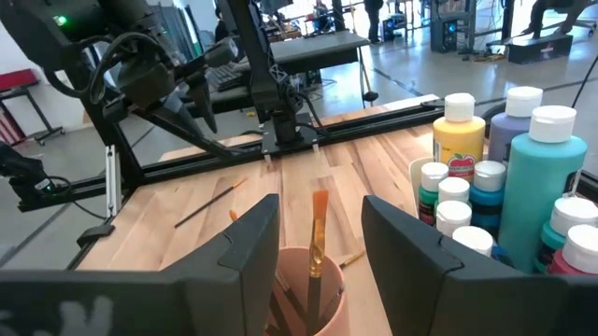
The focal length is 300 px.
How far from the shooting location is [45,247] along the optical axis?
2.069 metres

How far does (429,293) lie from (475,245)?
19.3cm

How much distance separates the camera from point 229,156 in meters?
0.673

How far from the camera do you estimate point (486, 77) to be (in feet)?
10.952

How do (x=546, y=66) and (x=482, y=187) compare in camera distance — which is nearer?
(x=482, y=187)

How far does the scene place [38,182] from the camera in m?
0.676

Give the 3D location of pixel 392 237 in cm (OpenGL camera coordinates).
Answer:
(2.6, -1.8, -8.0)

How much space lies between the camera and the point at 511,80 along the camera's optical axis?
310.9cm

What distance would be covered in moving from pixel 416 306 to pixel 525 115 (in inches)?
11.72

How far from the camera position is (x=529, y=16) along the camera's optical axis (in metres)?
3.856

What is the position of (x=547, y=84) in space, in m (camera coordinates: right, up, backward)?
(2.410, 0.821, -2.875)

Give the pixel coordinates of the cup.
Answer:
(334, 320)

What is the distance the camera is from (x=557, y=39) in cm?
334.7

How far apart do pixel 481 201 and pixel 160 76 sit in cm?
36.2

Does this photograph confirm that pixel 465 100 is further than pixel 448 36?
No

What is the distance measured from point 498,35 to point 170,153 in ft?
15.784

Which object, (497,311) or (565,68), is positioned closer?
(497,311)

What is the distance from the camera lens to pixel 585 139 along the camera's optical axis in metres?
1.957
